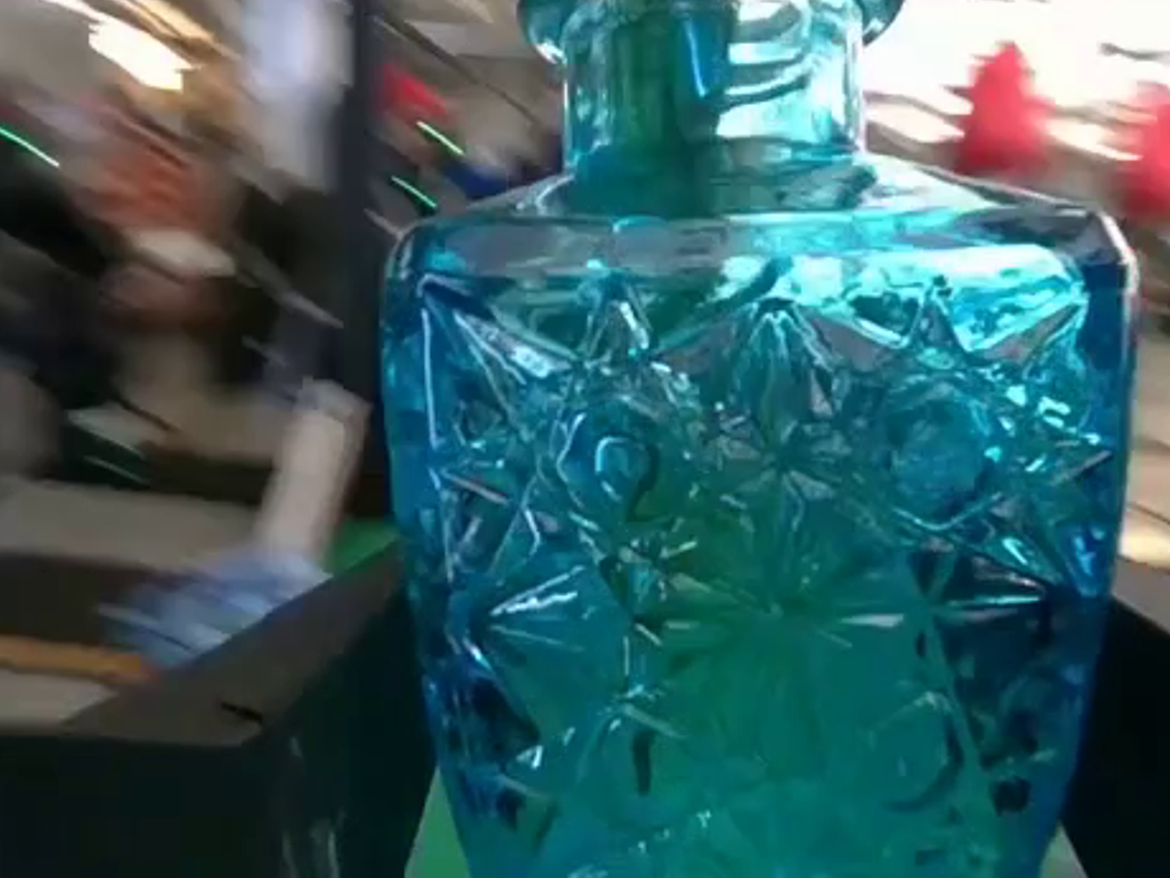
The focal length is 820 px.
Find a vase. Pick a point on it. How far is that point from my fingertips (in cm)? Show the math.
Where the fingertips would meet: pixel (710, 561), depth ~ 10.9 cm
Vase: pixel (761, 344), depth ~ 6.5 cm
Ahead = object depth - fingertip depth = 6.5 - 10.9 = -4.4 cm
Right of the fingertips ~ 0.0 cm
Down from the fingertips ~ -2.4 cm
Straight-line distance = sqrt(ahead**2 + right**2 + down**2) = sqrt((-4.4)**2 + 0.0**2 + (-2.4)**2) = 5.0 cm
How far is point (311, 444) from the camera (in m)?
0.645
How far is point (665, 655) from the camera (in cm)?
6.9
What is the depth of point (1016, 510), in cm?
6.9
